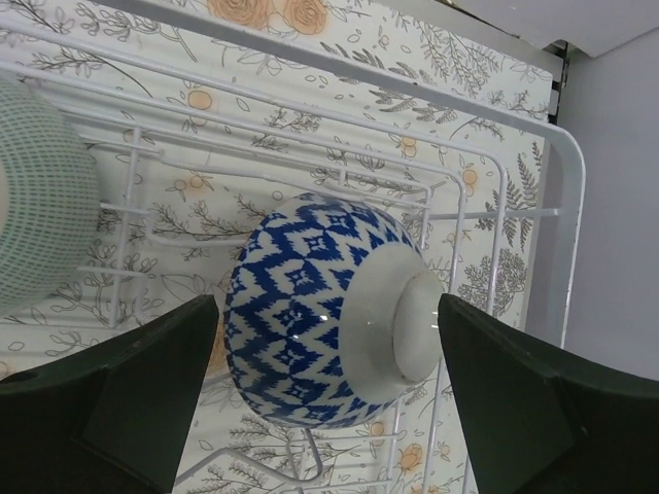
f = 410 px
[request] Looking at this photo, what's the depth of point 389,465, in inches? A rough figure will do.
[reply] 11 in
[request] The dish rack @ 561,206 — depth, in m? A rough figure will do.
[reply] 0.18 m
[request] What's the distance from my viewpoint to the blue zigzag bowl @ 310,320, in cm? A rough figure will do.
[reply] 15 cm
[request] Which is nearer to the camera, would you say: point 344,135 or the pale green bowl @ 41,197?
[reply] the pale green bowl @ 41,197
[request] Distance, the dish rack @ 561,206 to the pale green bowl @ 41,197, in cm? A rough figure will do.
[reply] 22 cm
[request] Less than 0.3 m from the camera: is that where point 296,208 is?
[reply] yes
